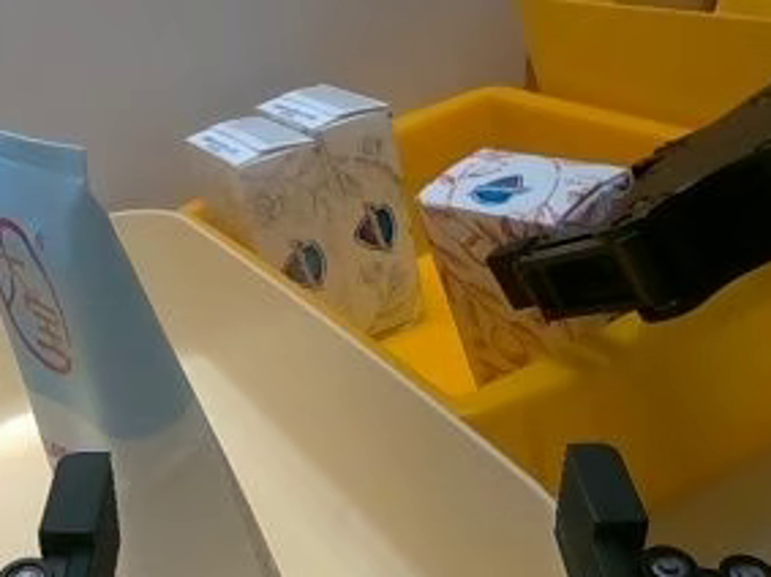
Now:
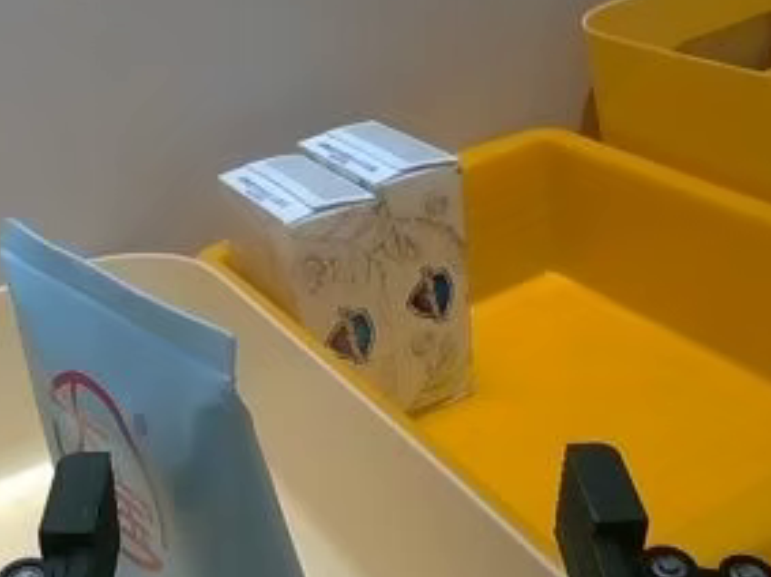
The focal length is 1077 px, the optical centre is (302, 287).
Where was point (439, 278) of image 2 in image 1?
[382, 213]
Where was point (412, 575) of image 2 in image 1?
[339, 442]
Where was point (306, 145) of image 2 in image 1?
[263, 108]
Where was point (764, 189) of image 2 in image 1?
[666, 113]
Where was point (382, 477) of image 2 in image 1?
[310, 360]
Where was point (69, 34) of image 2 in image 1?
[49, 22]
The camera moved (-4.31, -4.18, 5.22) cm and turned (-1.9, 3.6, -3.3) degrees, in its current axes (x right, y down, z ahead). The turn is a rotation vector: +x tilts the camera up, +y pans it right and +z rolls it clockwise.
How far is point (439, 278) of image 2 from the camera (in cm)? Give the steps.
Same point in image 1: (382, 213)
Lens distortion: small
Corrected for the turn = (382, 213) rotated by (1.9, -3.6, 3.3) degrees = (319, 180)
Disparity in x = 319 - 439 = -120 px
Pixels from centre = 319 - 302 = 17 px
Depth = (focal length × move right - pixels from centre × move ahead) / disparity = (1077 × (-4.31) - 17 × 5.22) / (-120) = (-4641.87 - 88.74) / (-120) = -4730.61 / (-120) = 39.4 cm
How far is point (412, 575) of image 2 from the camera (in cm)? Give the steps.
Same point in image 1: (339, 442)
Lens distortion: small
Corrected for the turn = (339, 442) rotated by (1.9, -3.6, 3.3) degrees = (263, 406)
Disparity in y = 406 - 575 = -169 px
Pixels from centre = 406 - 287 = 119 px
Depth = (focal length × move down - pixels from centre × move ahead) / disparity = (1077 × (-4.18) - 119 × 5.22) / (-169) = (-4501.86 - 621.18) / (-169) = -5123.04 / (-169) = 30.3 cm
